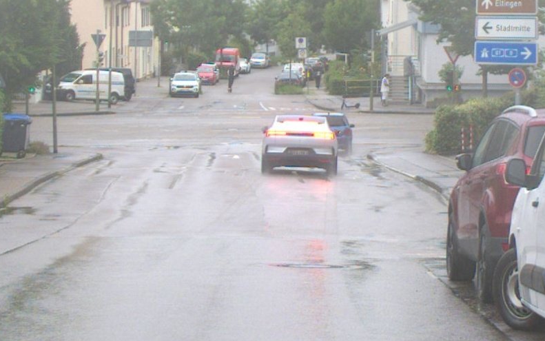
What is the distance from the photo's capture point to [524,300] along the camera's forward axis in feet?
58.4

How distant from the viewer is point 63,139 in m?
78.9

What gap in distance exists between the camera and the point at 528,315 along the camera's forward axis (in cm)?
1779

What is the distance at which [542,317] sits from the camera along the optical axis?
17.7 meters

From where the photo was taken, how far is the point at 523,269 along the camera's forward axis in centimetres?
1777
